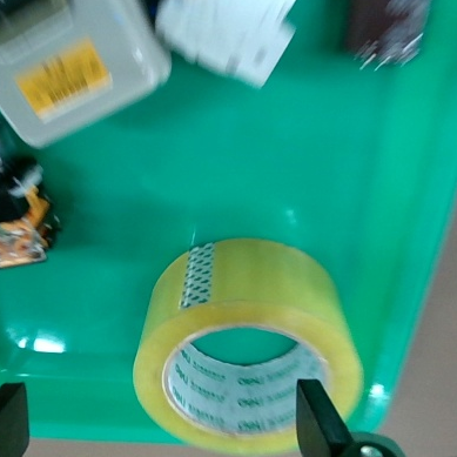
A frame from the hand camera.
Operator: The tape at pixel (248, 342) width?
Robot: Around 96 mm across.
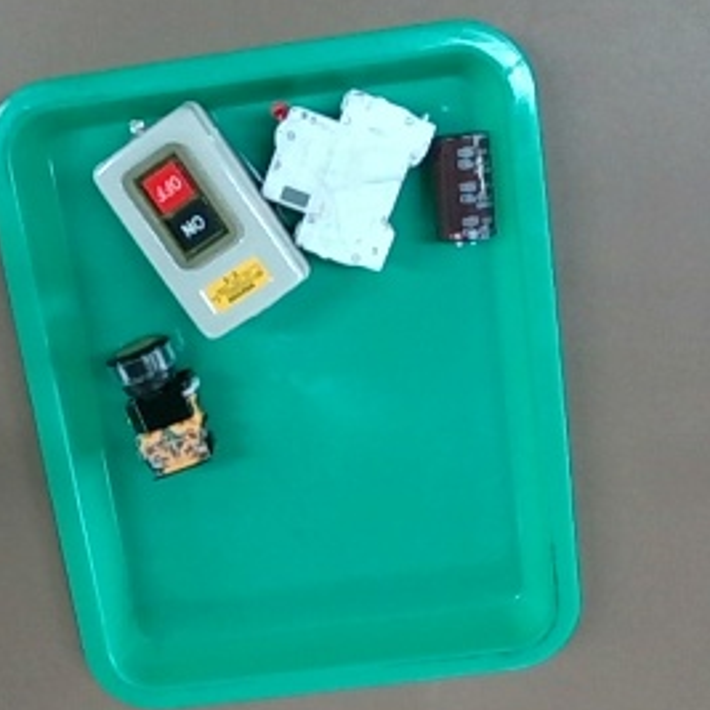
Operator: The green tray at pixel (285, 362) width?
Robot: Around 266 mm across.
